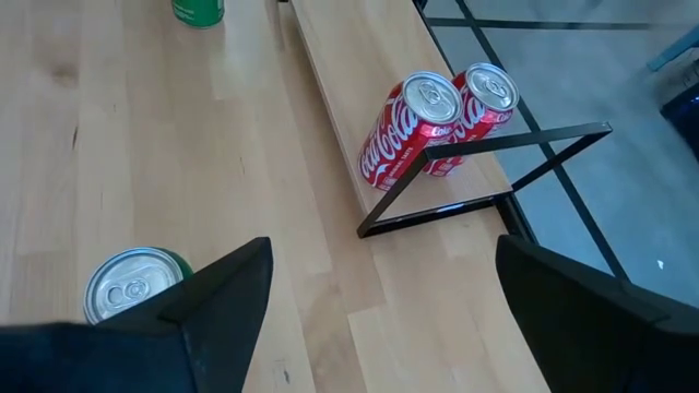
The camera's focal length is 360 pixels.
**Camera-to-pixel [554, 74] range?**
91.0 inches.

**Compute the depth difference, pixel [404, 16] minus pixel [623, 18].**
-97.0 inches.

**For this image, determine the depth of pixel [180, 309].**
2.5 inches.

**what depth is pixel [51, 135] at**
14.4 inches.

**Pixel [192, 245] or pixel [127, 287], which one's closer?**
Pixel [127, 287].

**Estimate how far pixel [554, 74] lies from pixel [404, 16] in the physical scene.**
87.7 inches.

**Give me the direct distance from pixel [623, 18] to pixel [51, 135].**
159.1 inches.

